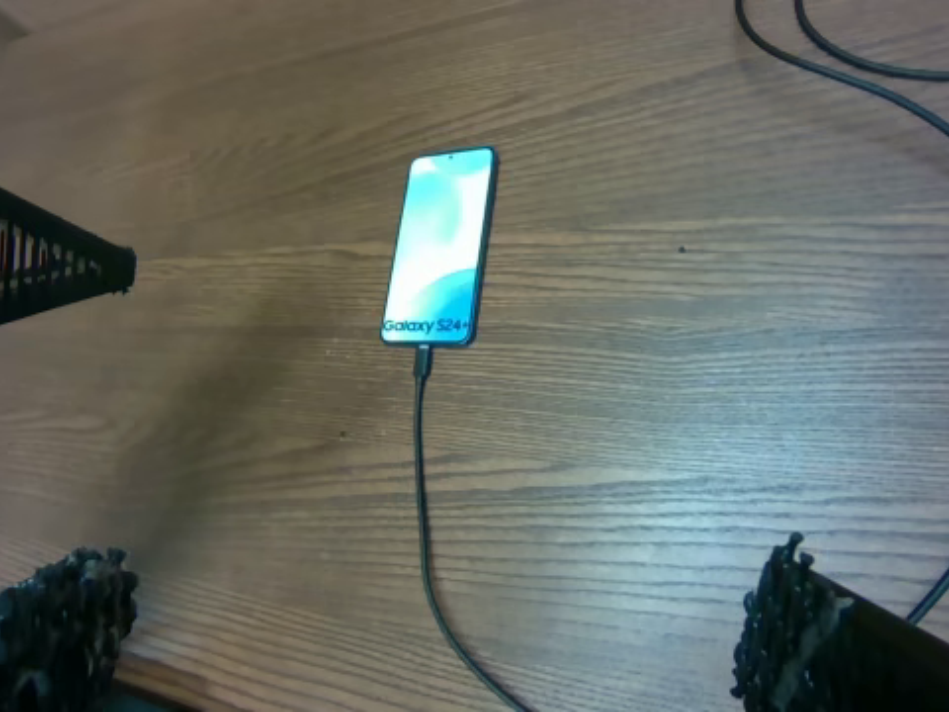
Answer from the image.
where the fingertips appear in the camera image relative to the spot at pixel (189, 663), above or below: above
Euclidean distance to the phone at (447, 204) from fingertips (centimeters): 42.3
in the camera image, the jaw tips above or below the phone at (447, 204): below
